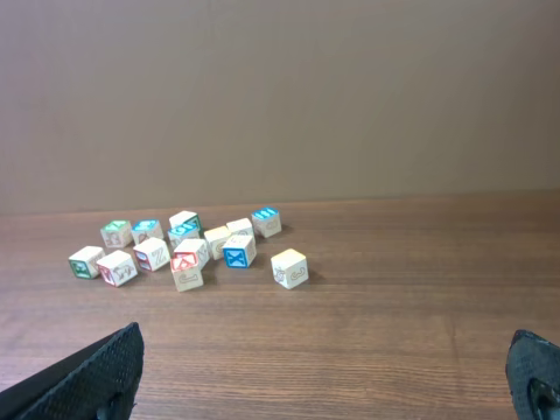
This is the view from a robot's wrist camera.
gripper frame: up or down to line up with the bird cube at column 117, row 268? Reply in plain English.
For pointing at the bird cube at column 117, row 268, the required vertical shift in gripper coordinates is down.
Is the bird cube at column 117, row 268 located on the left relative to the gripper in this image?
Yes
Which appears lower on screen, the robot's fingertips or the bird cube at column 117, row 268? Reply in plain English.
In the 2D image, the robot's fingertips appear lower than the bird cube at column 117, row 268.
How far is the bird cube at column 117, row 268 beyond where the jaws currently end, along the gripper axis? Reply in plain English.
The along-axis distance from the fingertips to the bird cube at column 117, row 268 works out to 309 millimetres.
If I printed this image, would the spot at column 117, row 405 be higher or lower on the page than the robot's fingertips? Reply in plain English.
The spot at column 117, row 405 is lower in the image.
